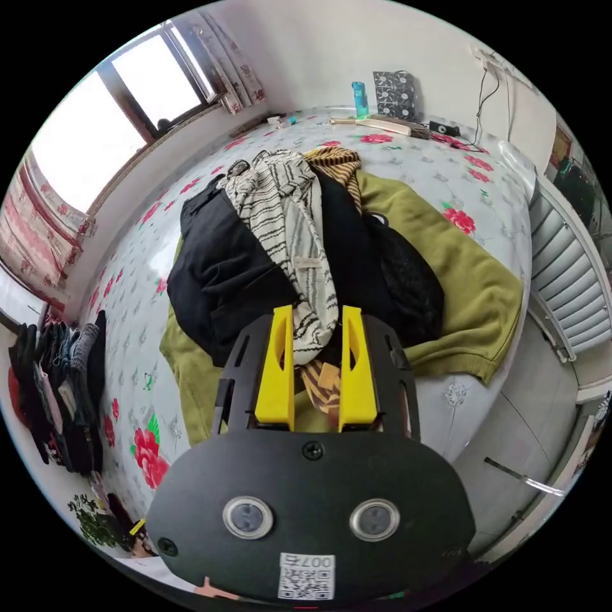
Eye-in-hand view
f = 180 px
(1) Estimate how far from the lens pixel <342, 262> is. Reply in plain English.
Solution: Pixel <342, 262> sits about 23.8 centimeters away.
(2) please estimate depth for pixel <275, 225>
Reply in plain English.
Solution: Its depth is about 25.4 centimeters.
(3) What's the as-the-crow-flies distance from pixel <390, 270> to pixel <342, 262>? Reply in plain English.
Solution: Close to 7.0 centimeters.
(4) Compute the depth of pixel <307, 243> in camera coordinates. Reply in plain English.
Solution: Pixel <307, 243> sits about 23.8 centimeters away.
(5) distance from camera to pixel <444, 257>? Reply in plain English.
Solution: It's roughly 23.3 centimeters from the lens.
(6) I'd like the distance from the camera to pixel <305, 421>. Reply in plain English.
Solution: 20.7 centimeters.
